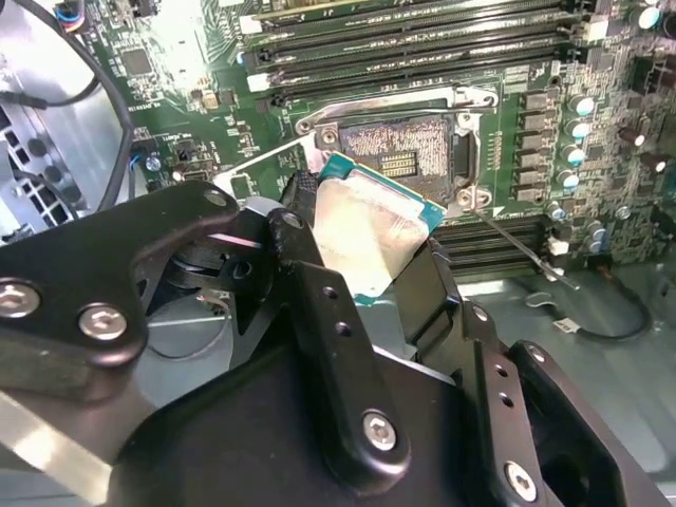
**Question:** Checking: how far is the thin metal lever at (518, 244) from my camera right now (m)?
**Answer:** Looks like 0.256 m.

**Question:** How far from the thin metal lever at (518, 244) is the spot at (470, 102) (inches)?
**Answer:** About 3.8 in, straight-line.

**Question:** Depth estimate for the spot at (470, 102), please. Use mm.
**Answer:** Somewhere near 208 mm.

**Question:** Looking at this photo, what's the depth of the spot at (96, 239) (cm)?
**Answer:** 7.3 cm from the camera.

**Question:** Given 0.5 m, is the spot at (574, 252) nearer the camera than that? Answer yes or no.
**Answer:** yes

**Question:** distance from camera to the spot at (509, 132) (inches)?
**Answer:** That's 8.6 in.

